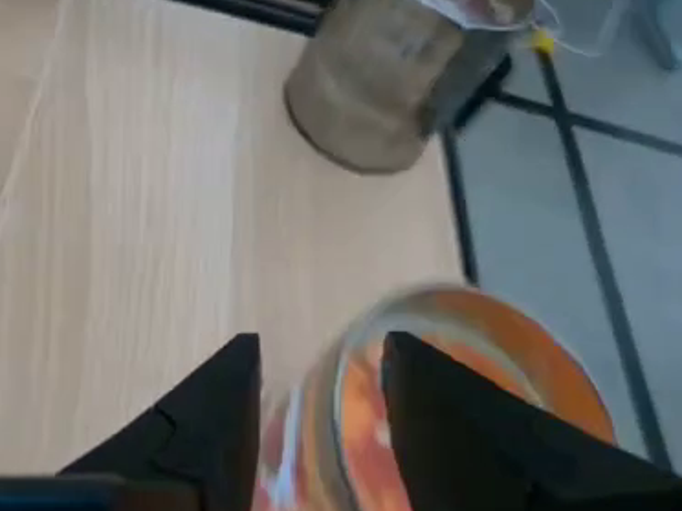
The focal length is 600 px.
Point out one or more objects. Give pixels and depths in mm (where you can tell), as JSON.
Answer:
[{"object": "grey-filled jar", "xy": [407, 50], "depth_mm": 225}, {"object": "orange-filled glass jar", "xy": [367, 456]}]

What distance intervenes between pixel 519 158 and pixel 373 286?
1786 mm

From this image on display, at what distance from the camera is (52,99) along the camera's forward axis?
0.230 meters

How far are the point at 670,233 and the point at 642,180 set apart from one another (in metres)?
0.201

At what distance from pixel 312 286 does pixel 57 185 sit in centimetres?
10.7

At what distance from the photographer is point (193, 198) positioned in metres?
0.237

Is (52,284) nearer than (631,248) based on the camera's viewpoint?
Yes

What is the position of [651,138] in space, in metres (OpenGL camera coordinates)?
(1.073, 0.410, -2.221)

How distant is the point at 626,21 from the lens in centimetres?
256.2

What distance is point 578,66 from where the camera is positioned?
224.7 centimetres

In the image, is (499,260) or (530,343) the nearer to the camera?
(530,343)

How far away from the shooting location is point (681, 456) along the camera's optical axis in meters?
1.627

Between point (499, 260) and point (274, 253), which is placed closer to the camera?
point (274, 253)

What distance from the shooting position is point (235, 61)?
0.280 metres

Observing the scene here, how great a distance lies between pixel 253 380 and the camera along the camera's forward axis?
86 millimetres

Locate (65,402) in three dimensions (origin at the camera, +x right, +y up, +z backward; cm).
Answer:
(-8.9, -4.7, -18.1)

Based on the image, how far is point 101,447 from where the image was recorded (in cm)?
6.2

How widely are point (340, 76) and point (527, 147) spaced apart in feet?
6.035
